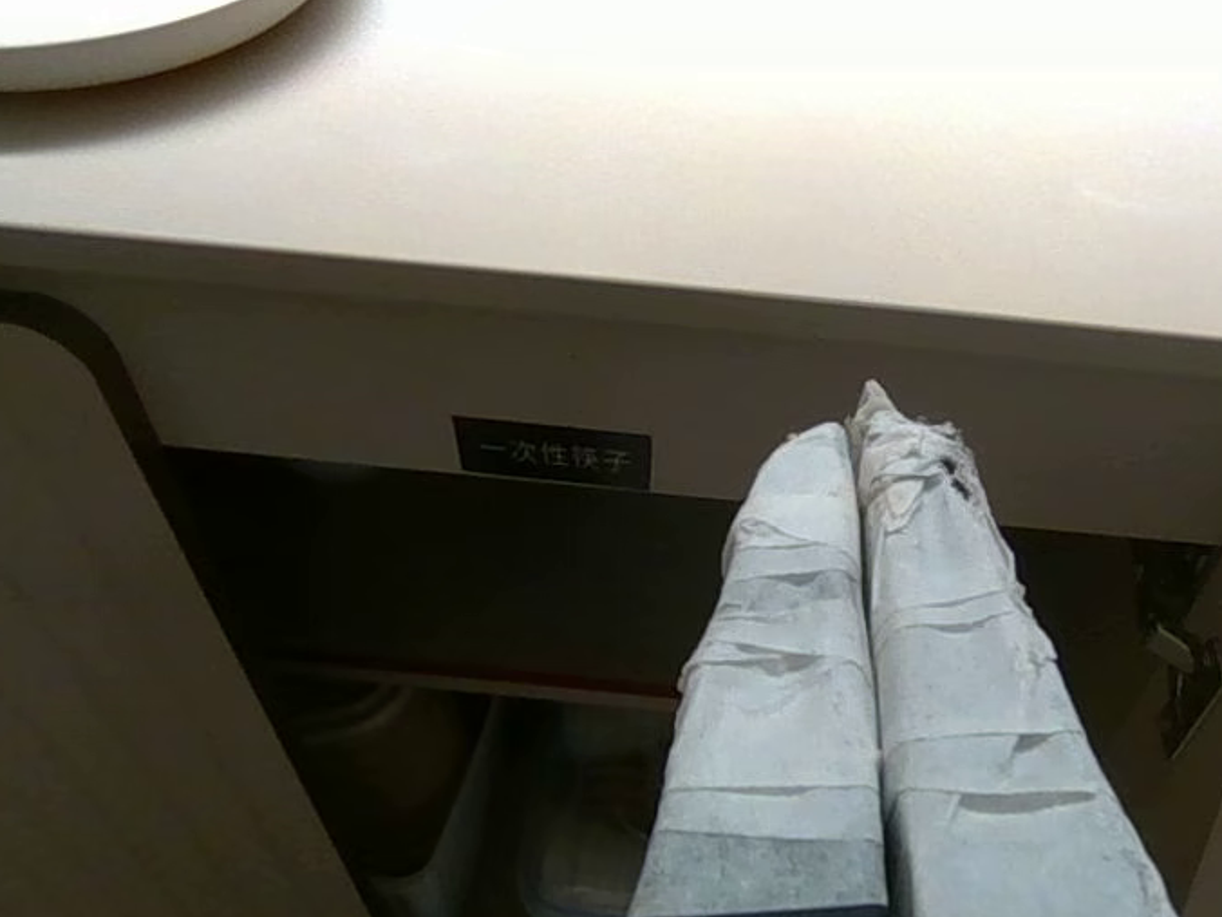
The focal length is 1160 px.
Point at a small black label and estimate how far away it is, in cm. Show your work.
Pixel: (554, 451)
Edge pixels: (455, 443), (651, 463)
Size in the image = sqrt((651 - 455)^2 + (463 - 443)^2) = 197 px
Physical size: about 7.0 cm
Distance = focal length * physical size / size in the image = 1160 * 7.0 / 197 = 41.2 cm
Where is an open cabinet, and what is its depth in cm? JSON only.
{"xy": [449, 583], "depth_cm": 71.0}
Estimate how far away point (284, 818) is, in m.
0.622
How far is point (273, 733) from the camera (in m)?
0.547
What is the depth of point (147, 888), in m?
0.716
